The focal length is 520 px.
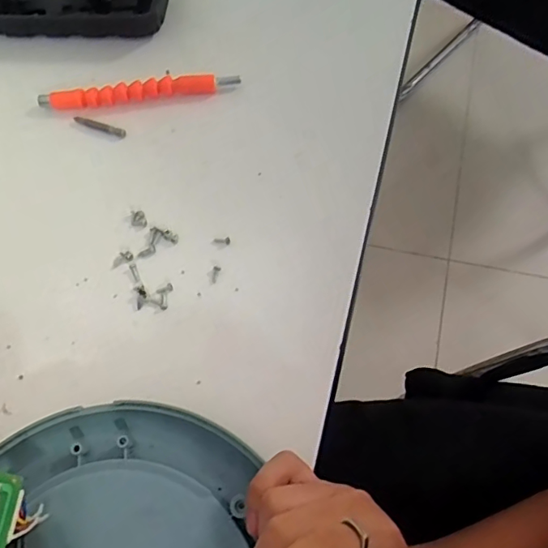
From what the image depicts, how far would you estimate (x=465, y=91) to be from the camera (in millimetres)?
1251

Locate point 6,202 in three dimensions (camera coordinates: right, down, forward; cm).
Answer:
(-21.0, -5.6, 40.7)

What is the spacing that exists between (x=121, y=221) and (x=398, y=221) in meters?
0.967

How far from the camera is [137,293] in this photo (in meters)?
0.370

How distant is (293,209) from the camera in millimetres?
392

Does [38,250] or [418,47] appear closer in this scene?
[38,250]

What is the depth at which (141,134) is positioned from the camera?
421mm

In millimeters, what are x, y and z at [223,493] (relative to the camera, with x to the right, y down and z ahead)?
(-30, 130, 308)

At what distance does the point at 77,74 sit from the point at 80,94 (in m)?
0.038

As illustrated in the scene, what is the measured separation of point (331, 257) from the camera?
1.217ft

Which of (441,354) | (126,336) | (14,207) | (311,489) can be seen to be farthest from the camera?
(441,354)

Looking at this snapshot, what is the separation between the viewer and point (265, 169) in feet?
1.324

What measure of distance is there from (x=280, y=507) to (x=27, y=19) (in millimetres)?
459

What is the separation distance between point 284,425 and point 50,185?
26.2 cm

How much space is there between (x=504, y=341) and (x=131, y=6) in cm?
95.3

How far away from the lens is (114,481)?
305 mm

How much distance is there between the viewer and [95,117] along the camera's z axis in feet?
1.411

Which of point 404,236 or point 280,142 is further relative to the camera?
point 404,236

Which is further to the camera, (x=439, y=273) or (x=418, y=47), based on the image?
(x=418, y=47)

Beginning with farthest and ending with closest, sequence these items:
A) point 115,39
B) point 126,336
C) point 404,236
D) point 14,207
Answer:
point 404,236 → point 115,39 → point 14,207 → point 126,336

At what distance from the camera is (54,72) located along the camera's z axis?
0.457 metres

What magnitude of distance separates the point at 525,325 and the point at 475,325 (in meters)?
0.097

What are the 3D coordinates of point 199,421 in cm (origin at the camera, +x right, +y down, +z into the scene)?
(-4.5, 8.8, 31.1)
